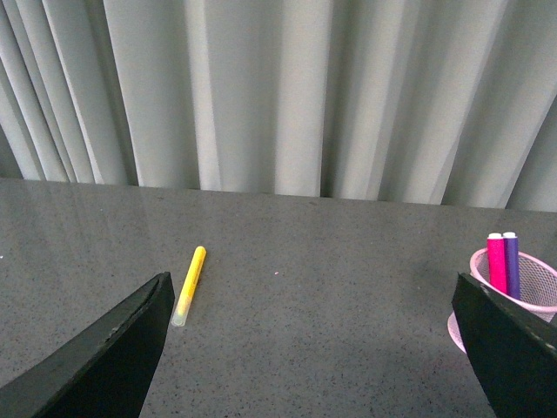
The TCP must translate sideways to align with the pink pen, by 0.22 m right.
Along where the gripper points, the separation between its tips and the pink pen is 0.22 m.
